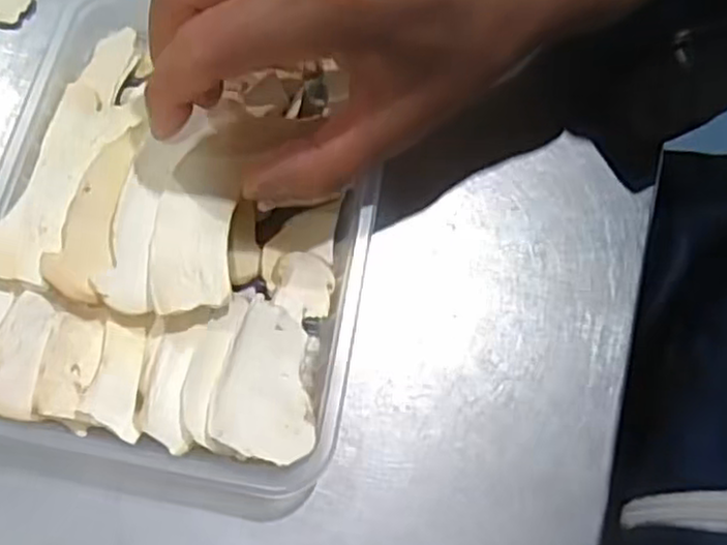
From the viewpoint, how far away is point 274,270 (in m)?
0.257

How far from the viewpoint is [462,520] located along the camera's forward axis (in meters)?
0.251

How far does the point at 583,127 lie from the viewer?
310 mm

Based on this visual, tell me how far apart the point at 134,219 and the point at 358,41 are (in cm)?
9.4

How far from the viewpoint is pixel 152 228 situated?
235 millimetres

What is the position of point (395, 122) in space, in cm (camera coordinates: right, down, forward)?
(1.0, -4.9, 23.5)

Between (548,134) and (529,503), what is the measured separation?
14.7 cm

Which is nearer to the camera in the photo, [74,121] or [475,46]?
[475,46]

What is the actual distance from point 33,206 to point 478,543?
189mm

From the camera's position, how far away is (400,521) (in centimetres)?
24.8

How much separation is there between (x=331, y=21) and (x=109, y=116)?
0.353 feet

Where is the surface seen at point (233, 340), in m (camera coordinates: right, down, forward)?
(-0.043, 0.022, 0.235)

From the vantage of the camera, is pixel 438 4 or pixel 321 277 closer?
pixel 438 4

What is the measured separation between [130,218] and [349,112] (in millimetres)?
80

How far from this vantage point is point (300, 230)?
267 millimetres

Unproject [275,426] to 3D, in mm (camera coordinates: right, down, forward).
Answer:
(-28, 48, 224)

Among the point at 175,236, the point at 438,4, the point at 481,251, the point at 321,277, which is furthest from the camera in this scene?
the point at 481,251

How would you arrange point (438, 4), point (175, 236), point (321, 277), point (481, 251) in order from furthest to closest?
point (481, 251) → point (321, 277) → point (175, 236) → point (438, 4)

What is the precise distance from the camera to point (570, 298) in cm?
28.4

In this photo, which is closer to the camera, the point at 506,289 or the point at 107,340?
the point at 107,340

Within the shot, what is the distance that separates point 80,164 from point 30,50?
77mm

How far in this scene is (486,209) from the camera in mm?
291

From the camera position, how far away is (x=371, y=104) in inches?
9.09
